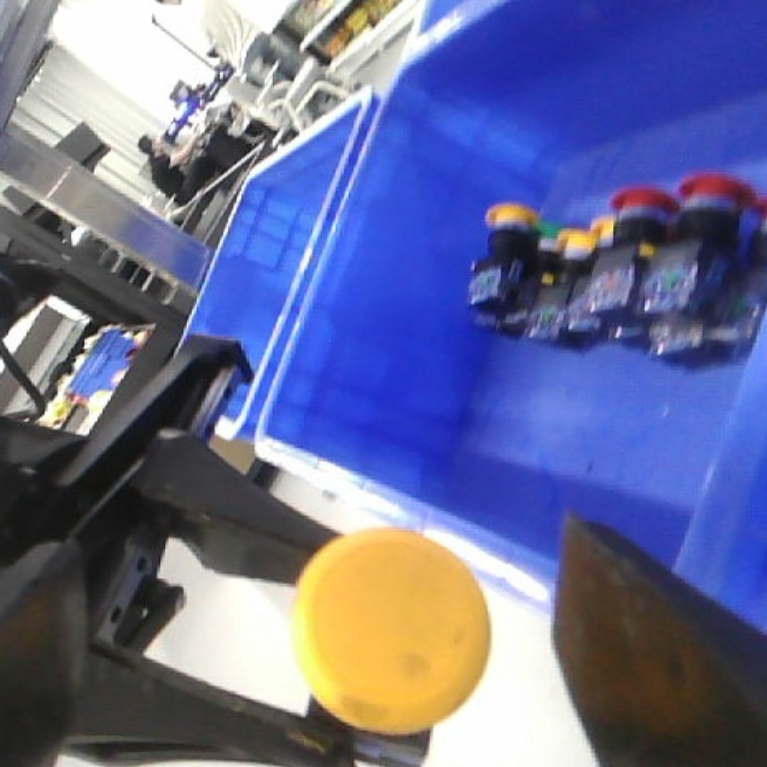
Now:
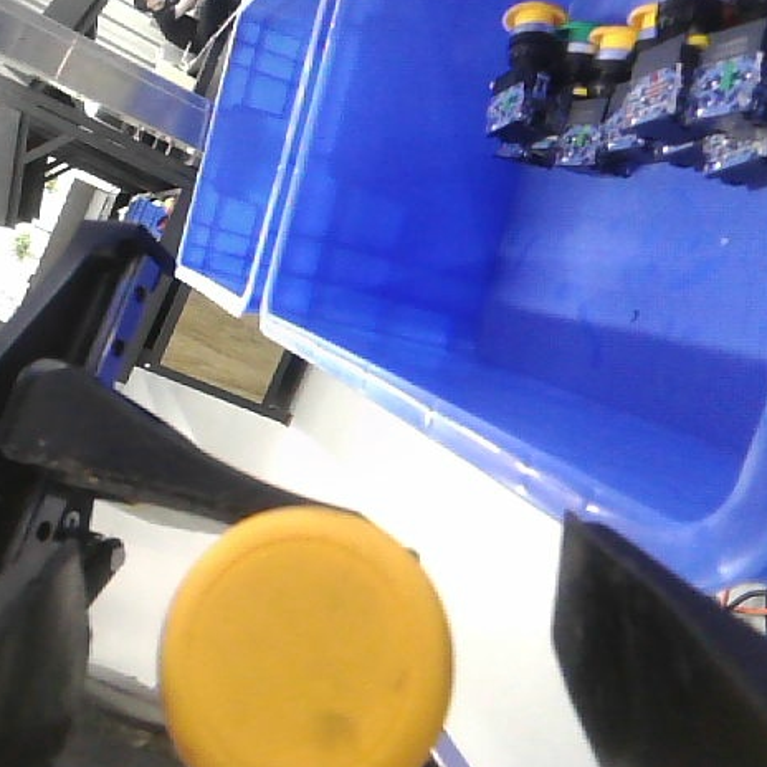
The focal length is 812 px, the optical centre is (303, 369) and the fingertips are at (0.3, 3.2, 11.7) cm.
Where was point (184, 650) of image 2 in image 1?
[311, 611]
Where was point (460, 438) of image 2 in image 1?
[451, 541]
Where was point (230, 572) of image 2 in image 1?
[343, 563]
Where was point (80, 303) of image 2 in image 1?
[185, 393]
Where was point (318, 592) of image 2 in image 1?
[402, 577]
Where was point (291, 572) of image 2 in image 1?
[383, 562]
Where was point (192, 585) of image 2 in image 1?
[313, 565]
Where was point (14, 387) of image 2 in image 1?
[150, 444]
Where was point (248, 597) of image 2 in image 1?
[354, 576]
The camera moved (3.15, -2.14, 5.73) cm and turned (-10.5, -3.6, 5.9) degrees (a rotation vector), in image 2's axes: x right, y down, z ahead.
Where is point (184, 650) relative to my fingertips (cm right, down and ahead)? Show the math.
Match in image 1: (311, 611)
Lens distortion: small
Corrected for the turn = (311, 611) rotated by (10.5, 3.6, -5.9) degrees = (378, 452)
Parallax in y = 452 - 650 = -198 px
Pixels from centre = 452 - 369 = 83 px
Depth = (focal length * move down - pixels from centre * move ahead) / parallax = (812 * (-2.14) - 83 * 5.73) / (-198) = (-1737.68 - 475.59) / (-198) = -2213.27 / (-198) = 11.2 cm
Right of the camera = (x - centre x) * depth / focal length = (184 - 303) * 11.2 / 812 = -1.6 cm
Down from the camera = (y - centre y) * depth / focal length = (650 - 369) * 11.2 / 812 = 3.9 cm
Offset = (right, down, depth) - fingertips = (-1.6, 3.9, 11.2) - (0.3, 3.2, 11.7) = (-1.9, 0.7, -0.5) cm
Between the fingers? yes
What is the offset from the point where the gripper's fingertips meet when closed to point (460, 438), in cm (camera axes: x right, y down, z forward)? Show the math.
Match in image 1: (451, 541)
Lens distortion: small
Corrected for the turn = (451, 541) rotated by (10.5, 3.6, -5.9) degrees = (510, 373)
Parallax in y = 373 - 438 = -65 px
Pixels from centre = 373 - 369 = 4 px
Depth = (focal length * move down - pixels from centre * move ahead) / parallax = (812 * (-2.14) - 4 * 5.73) / (-65) = (-1737.68 - 22.92) / (-65) = -1760.6 / (-65) = 27.1 cm
Right of the camera = (x - centre x) * depth / focal length = (460 - 303) * 27.1 / 812 = 5.2 cm
Down from the camera = (y - centre y) * depth / focal length = (438 - 369) * 27.1 / 812 = 2.3 cm
Offset = (right, down, depth) - fingertips = (5.2, 2.3, 27.1) - (0.3, 3.2, 11.7) = (4.9, -0.9, 15.4) cm
Between the fingers? no
